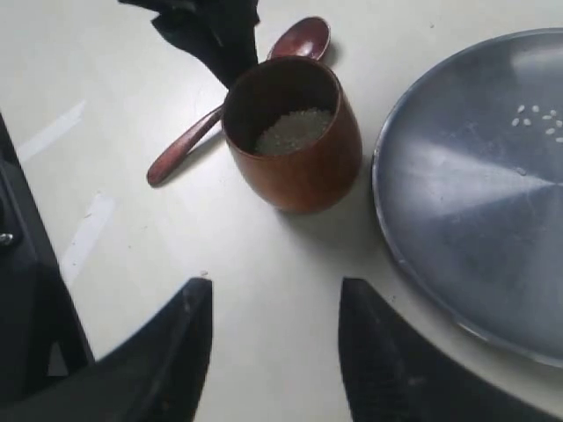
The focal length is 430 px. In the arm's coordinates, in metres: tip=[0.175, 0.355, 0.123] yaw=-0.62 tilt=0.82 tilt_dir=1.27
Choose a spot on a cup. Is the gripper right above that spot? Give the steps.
Cup: at (308, 179)
Spot straight below the gripper: (354, 345)
Gap right in the image ~ -0.008 m
Gap up in the image ~ 0.075 m
Image right, in the arm's axes = (cos(yaw), sin(yaw)) = (cos(-0.62), sin(-0.62)) = (0.814, -0.581)
Image up, in the arm's axes = (-sin(yaw), cos(yaw)) = (0.581, 0.814)
Move = gap right * image right + gap up * image up = -0.008 * (0.814, -0.581) + 0.075 * (0.581, 0.814) = (0.037, 0.066) m
Target = tip + move = (0.175, 0.355) + (0.037, 0.066) = (0.212, 0.421) m
Distance to move = sqrt(0.037**2 + 0.066**2) = 0.076 m
Lined up (within 0.02 m)? 0.076 >= 0.02, so no
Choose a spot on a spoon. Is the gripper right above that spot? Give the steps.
Spoon: at (308, 39)
Spot straight below the gripper: (354, 345)
Gap right in the image ~ -0.021 m
Gap up in the image ~ 0.224 m
Image right, in the arm's axes = (cos(yaw), sin(yaw)) = (cos(-0.62), sin(-0.62)) = (0.814, -0.581)
Image up, in the arm's axes = (-sin(yaw), cos(yaw)) = (0.581, 0.814)
Move = gap right * image right + gap up * image up = -0.021 * (0.814, -0.581) + 0.224 * (0.581, 0.814) = (0.113, 0.195) m
Target = tip + move = (0.175, 0.355) + (0.113, 0.195) = (0.288, 0.550) m
Distance to move = sqrt(0.113**2 + 0.195**2) = 0.225 m
Lined up (within 0.02 m)? 0.225 >= 0.02, so no
